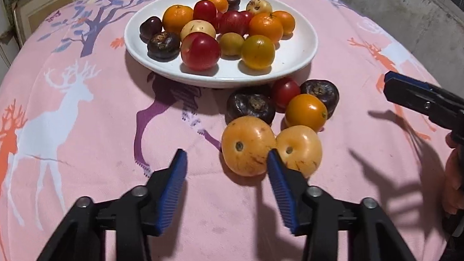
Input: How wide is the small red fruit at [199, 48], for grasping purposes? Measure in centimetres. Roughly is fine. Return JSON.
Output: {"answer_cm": 4}
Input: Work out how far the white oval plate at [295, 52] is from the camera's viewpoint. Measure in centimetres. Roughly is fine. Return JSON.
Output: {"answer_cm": 24}
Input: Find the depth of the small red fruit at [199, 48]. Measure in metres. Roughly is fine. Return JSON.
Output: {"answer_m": 0.18}
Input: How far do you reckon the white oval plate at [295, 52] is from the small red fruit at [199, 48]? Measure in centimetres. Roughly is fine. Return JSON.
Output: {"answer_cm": 13}
